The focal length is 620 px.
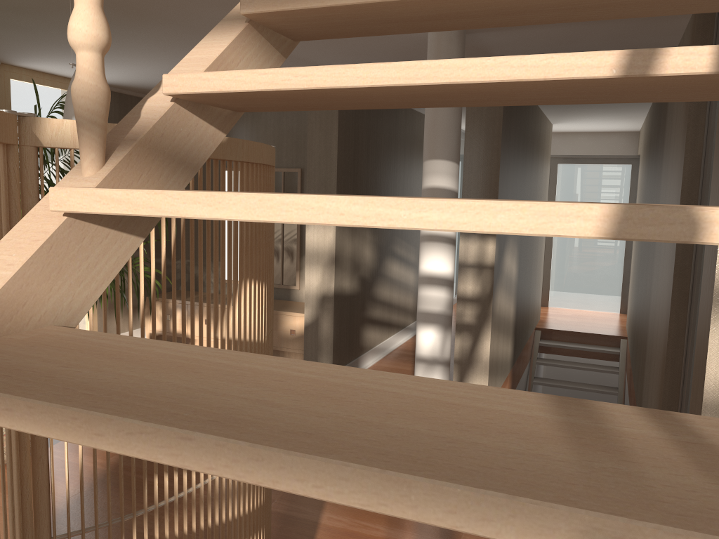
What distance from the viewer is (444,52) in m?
3.27

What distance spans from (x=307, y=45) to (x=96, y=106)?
3152mm

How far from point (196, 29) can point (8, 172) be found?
8.92 ft

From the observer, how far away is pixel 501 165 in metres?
4.26

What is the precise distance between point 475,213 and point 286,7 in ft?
2.23

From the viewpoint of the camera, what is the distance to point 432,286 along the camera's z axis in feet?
11.2

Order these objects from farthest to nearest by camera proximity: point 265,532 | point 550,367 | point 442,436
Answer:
1. point 550,367
2. point 265,532
3. point 442,436

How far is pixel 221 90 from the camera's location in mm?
889

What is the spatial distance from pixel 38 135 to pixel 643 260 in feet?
16.5

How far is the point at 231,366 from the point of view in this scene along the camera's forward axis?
24.1 inches

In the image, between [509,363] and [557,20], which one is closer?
[557,20]

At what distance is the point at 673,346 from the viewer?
2.90 m

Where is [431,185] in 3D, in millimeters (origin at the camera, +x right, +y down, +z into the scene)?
(389, -454, 3369)

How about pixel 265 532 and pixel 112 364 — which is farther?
pixel 265 532

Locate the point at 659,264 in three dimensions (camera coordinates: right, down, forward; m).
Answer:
(1.75, -0.03, 3.62)

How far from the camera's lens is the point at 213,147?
1058 mm

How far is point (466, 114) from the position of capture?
4244 mm

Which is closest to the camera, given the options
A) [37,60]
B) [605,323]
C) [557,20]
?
[557,20]

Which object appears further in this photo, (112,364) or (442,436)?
(112,364)

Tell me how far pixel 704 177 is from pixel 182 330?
7.89 feet

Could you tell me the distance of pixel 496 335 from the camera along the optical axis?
460cm

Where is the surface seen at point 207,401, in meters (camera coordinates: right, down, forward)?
(-0.12, 0.11, 0.51)

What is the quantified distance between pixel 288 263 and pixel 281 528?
349 cm
